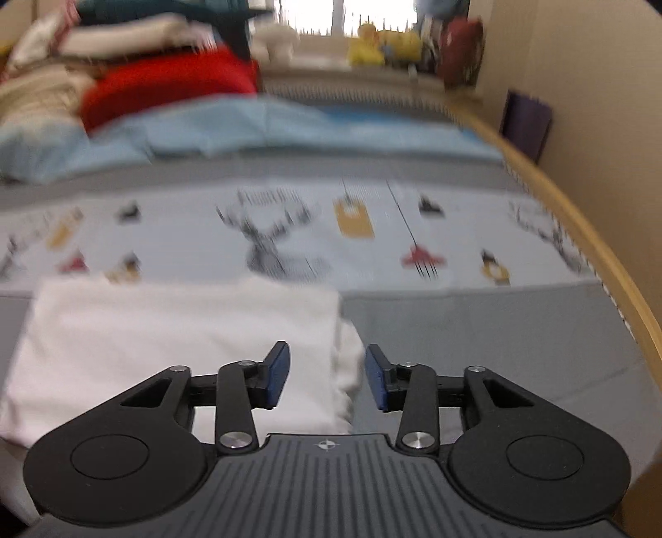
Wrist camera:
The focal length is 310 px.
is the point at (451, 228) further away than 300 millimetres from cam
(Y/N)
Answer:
Y
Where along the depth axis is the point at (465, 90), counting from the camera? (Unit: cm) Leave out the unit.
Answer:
114.6
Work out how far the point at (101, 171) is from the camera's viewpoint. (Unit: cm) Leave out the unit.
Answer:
67.7
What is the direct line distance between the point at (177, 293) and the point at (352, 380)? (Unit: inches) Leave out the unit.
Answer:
10.5
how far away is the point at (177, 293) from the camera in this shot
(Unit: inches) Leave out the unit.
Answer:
15.7
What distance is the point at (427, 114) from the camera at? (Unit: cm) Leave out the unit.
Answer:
112.1
